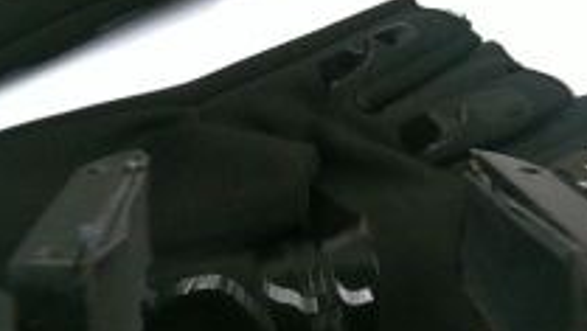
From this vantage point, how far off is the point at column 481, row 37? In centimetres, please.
17.6
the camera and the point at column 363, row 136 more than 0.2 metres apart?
no
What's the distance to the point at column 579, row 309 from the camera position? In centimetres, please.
6.9
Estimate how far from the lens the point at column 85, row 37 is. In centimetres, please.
18.1
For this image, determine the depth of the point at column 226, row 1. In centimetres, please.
19.2
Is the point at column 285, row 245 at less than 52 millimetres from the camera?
no
